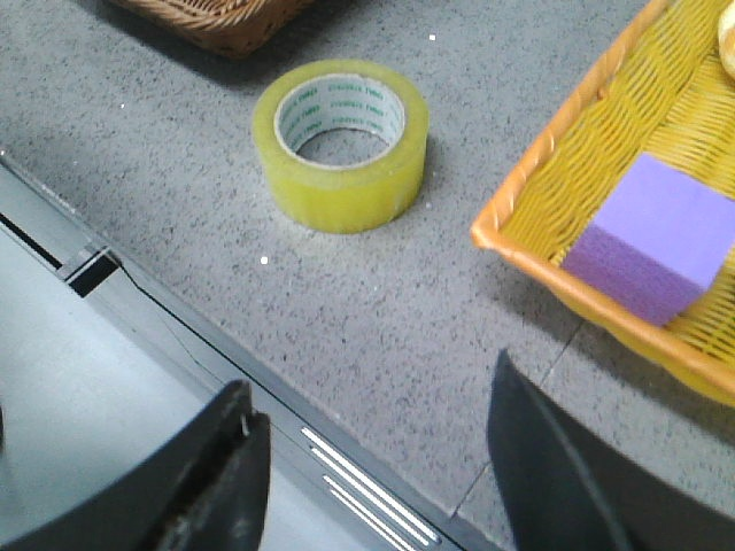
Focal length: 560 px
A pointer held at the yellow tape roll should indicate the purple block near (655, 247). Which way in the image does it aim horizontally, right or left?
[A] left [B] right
[B]
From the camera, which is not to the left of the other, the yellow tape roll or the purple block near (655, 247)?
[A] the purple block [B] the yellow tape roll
[A]
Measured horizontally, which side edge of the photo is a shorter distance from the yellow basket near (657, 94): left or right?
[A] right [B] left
[A]
